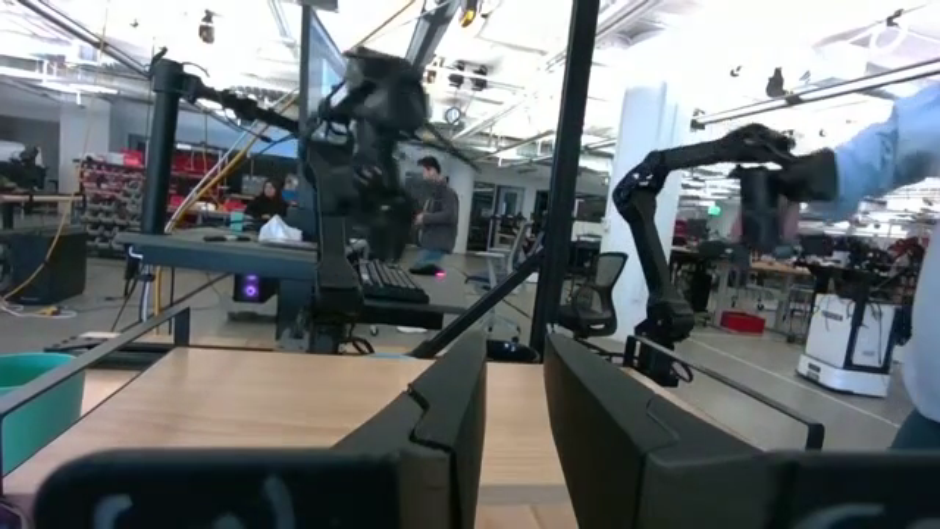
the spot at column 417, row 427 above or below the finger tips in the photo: Below.
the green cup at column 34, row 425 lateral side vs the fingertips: Left.
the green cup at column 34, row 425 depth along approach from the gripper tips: 18.4 cm.
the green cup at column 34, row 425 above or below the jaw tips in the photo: Below.
